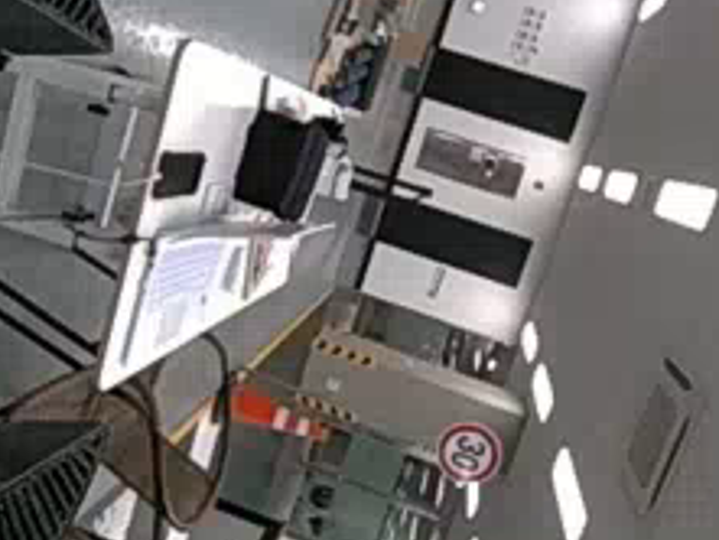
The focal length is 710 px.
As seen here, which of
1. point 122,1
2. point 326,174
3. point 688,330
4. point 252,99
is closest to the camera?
point 252,99

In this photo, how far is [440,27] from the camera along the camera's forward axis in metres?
8.954

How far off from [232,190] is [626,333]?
451.0 centimetres

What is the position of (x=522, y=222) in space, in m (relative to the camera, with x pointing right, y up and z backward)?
(2.141, 0.626, -9.231)

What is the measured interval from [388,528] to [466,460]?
4.706m

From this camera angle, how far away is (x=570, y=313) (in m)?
7.302

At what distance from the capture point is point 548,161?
29.928 ft

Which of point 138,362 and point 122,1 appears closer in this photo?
point 138,362

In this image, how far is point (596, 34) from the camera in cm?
882.6

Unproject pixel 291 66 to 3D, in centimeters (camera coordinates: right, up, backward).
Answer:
(-39.0, 117.1, -399.8)

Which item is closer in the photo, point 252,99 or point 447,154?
point 252,99

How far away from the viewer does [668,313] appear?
181.89 inches

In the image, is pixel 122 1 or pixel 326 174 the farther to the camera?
pixel 122 1

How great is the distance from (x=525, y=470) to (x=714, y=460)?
3793 millimetres

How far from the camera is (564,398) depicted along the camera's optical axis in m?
6.472

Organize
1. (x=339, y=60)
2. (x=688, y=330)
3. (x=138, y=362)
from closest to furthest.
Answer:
(x=138, y=362)
(x=688, y=330)
(x=339, y=60)

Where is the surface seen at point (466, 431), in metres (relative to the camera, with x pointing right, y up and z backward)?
(0.830, -1.239, -5.485)

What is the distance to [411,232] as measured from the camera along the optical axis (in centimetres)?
935.6

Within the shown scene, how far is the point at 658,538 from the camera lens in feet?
12.332

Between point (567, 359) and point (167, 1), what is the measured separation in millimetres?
5428

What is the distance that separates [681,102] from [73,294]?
5.229 metres

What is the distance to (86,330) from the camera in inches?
101.63

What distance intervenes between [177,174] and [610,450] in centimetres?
448.9
